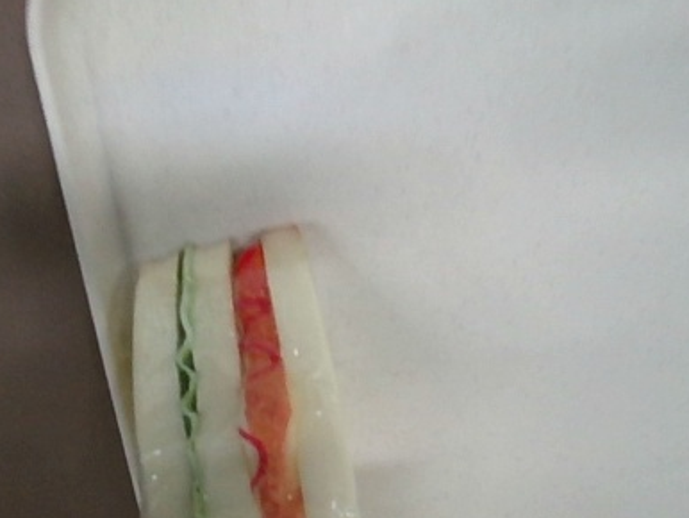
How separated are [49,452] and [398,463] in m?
0.113

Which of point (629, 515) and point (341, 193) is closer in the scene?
point (341, 193)

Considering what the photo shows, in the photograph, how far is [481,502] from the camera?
229mm

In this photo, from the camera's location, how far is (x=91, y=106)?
187 mm

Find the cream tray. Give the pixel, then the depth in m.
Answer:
[581,256], 0.213 m

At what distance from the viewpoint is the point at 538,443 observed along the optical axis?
0.742 ft

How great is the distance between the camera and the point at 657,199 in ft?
0.695

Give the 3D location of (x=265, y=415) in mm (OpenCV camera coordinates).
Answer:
(-19, 37, 160)

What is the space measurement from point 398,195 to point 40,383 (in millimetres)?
122

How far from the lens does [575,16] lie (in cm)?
19.7

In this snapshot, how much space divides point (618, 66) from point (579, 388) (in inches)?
3.79

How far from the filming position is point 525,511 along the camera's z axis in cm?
23.2

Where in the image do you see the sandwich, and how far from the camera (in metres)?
[245,484], 0.150 metres

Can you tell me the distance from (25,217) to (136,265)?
3.4 centimetres

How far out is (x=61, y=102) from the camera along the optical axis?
0.608 feet

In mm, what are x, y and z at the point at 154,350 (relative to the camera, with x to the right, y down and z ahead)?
(-49, 24, 175)

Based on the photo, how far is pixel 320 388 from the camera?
0.167m

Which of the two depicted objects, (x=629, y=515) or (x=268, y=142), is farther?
(x=629, y=515)
